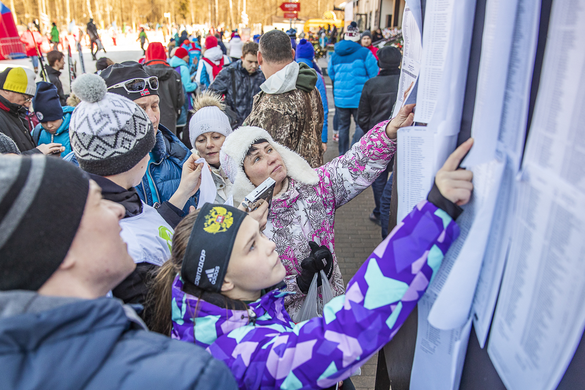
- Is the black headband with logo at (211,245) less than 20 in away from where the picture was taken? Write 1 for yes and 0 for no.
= 0
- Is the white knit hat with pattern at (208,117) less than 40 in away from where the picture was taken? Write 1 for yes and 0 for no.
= 0
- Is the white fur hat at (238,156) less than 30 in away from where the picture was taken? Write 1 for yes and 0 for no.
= 0
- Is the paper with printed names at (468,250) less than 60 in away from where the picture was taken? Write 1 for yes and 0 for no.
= 1
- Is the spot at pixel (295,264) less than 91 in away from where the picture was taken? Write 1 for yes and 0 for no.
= 1
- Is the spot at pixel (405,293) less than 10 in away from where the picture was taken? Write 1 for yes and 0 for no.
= 0
